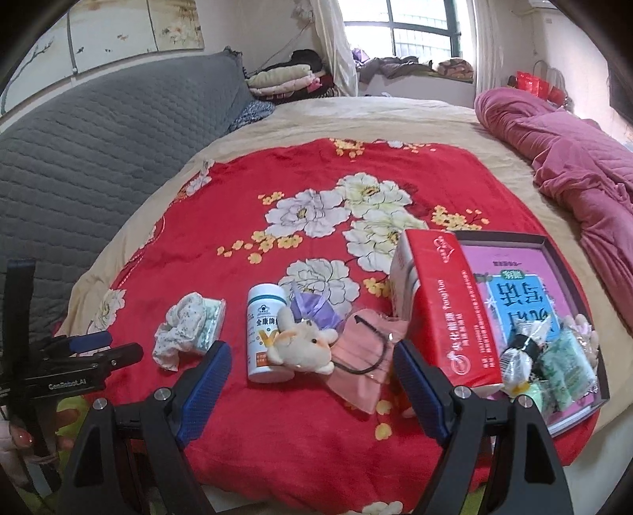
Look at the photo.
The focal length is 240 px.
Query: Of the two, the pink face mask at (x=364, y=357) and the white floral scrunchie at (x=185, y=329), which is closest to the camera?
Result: the pink face mask
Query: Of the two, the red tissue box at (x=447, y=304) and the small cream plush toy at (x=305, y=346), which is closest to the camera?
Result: the red tissue box
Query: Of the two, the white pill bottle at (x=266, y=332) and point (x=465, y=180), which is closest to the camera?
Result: the white pill bottle at (x=266, y=332)
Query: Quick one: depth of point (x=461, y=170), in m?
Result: ~0.489m
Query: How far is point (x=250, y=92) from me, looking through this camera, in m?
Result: ~1.427m
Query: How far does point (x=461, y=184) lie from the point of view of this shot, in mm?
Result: ~450mm
